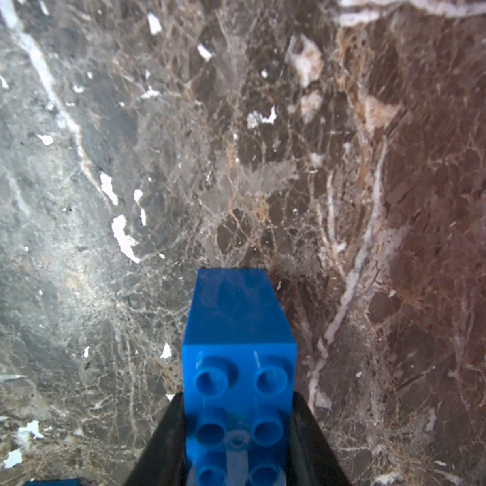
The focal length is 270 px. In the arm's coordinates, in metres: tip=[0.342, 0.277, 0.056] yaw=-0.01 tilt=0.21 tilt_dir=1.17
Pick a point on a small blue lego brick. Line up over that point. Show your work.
Small blue lego brick: at (238, 355)
Where the gripper would land: (235, 404)
Offset right in the picture ~ 0.000 m
Offset up in the picture ~ 0.028 m
Picture right, in the arm's axes = (cos(yaw), sin(yaw)) = (cos(-0.01), sin(-0.01)) = (1.000, -0.010)
Picture up, in the arm's axes = (-sin(yaw), cos(yaw)) = (0.010, 1.000)
Move = offset right * picture right + offset up * picture up = 0.000 * (1.000, -0.010) + 0.028 * (0.010, 1.000) = (0.000, 0.028) m
Target = tip + move = (0.342, 0.277) + (0.000, 0.028) = (0.342, 0.305) m
Distance to move = sqrt(0.000**2 + 0.028**2) = 0.028 m
Lined up before the move (within 0.02 m)? 0.028 >= 0.02, so no
